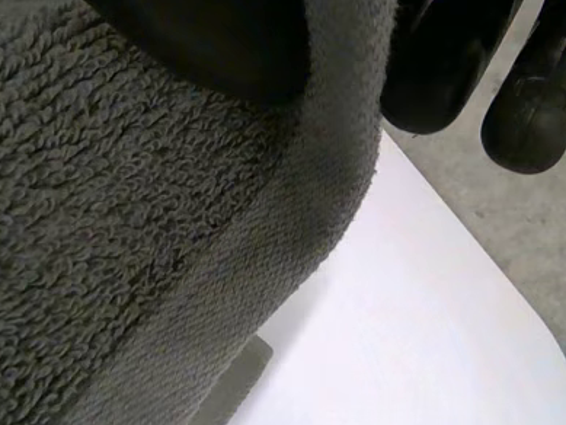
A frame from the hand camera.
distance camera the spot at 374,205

Approx. 0.393 m.

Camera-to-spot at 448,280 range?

Approx. 0.408 m.

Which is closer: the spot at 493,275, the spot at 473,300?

The spot at 473,300.

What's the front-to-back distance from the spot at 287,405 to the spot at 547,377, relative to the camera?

Approx. 0.231 m.

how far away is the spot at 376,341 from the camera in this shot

Approx. 0.283 m.

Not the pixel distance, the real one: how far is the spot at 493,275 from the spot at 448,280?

Approx. 0.119 m.

